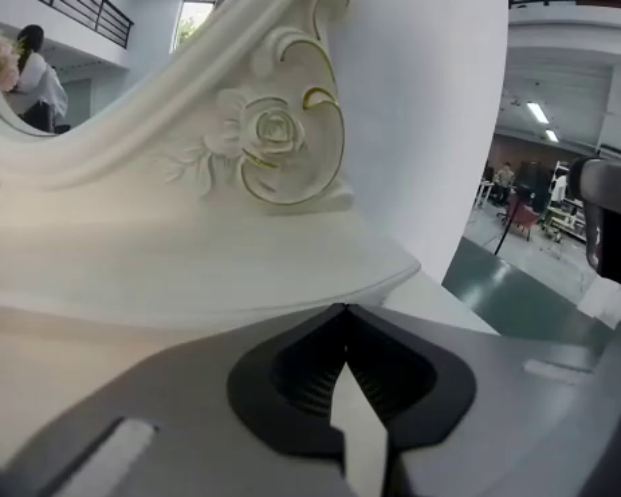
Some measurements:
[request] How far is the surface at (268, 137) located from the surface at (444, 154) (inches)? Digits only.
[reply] 15.8
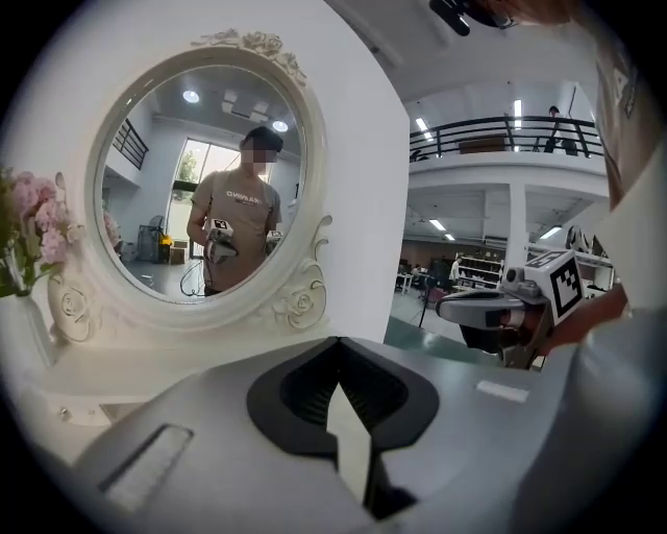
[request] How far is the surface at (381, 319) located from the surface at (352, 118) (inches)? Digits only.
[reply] 38.8
